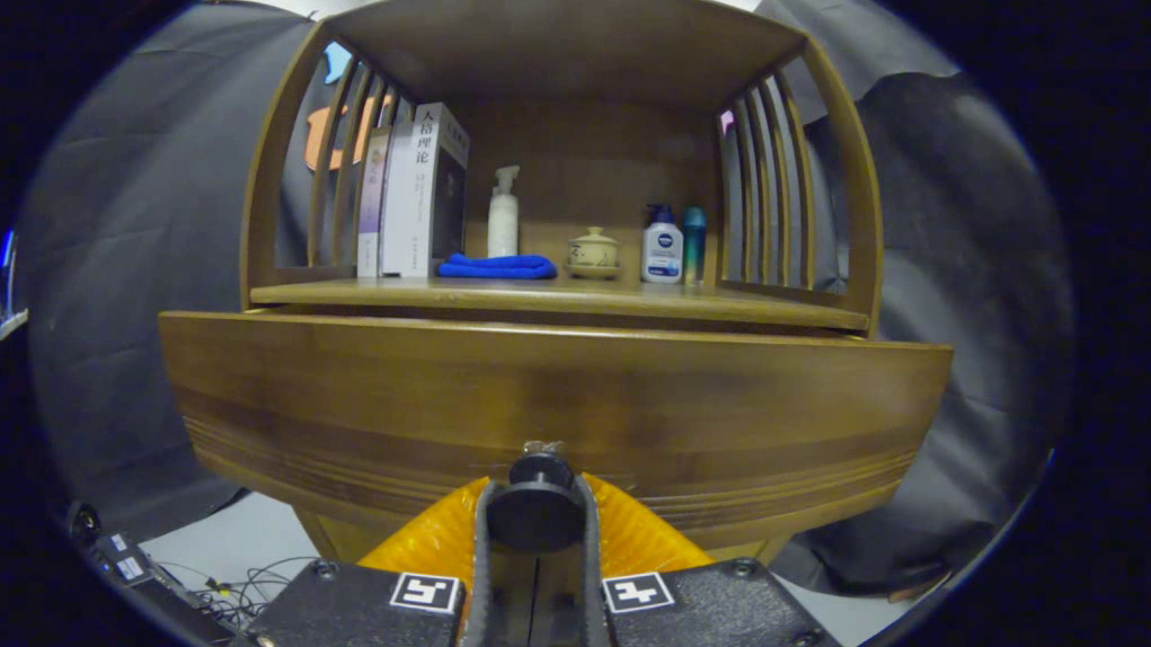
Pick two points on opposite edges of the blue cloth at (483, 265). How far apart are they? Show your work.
Actual size ≈ 13.9 cm
Endpoints: (440, 265), (555, 267)
Size in the image = √((555 − 440)² + (267 − 265)²) = 115 px
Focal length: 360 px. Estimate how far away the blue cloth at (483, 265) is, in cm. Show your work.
Distance = focal length × actual size / size in the image = 360 × 13.9 / 115 = 43.5 cm
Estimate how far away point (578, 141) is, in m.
0.51
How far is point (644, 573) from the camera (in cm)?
7.0
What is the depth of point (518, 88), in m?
0.45
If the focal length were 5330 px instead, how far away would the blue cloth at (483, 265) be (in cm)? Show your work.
Distance = focal length × actual size / size in the image = 5330 × 13.9 / 115 = 644.2 cm
